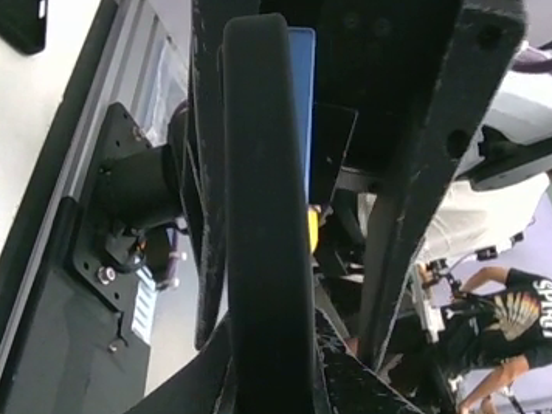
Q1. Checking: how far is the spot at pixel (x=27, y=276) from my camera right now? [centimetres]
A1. 40.4 cm

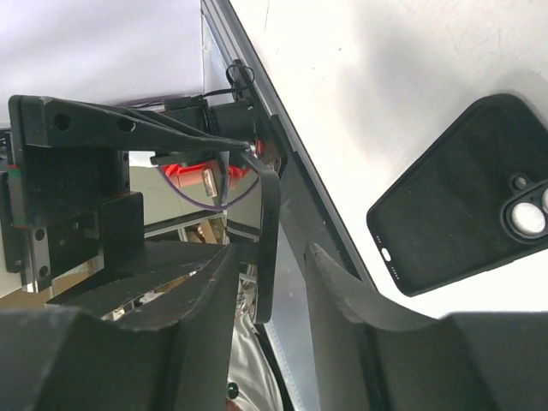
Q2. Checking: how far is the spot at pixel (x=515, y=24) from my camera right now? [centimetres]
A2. 14.7 cm

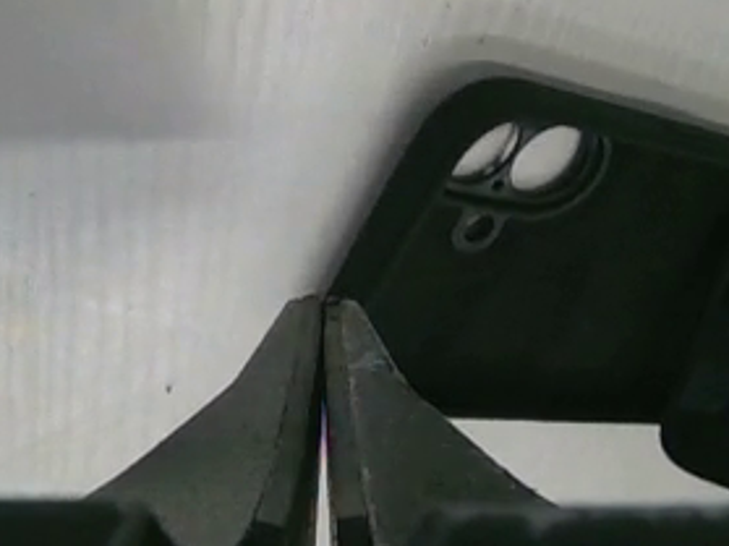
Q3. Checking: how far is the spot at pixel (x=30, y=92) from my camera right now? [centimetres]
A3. 14.7 cm

